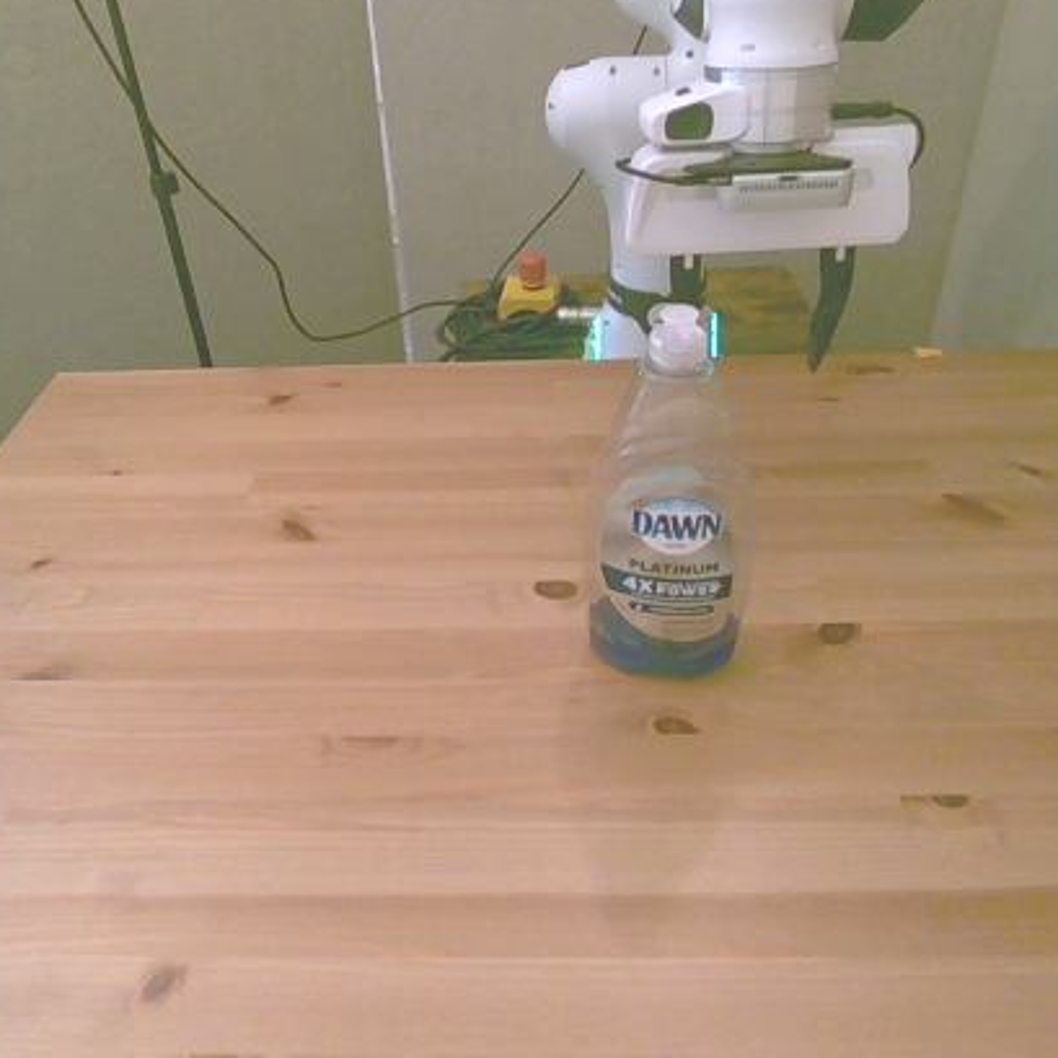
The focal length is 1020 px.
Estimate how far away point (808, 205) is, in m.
0.700
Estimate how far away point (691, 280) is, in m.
0.733
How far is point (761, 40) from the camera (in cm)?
63.5
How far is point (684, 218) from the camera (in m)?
0.706
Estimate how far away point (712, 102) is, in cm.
65.7
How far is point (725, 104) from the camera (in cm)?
65.4
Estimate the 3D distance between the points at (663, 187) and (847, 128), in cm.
13.0
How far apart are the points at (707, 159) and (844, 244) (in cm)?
12.4
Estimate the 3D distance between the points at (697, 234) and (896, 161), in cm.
13.9
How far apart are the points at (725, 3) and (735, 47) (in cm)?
2.7
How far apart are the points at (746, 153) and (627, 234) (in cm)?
9.5
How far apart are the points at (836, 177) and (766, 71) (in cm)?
9.8
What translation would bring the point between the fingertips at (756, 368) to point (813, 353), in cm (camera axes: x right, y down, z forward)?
4.0, -1.1, -1.3
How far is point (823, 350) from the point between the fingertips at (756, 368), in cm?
5.1
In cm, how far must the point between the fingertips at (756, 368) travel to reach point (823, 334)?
5.5
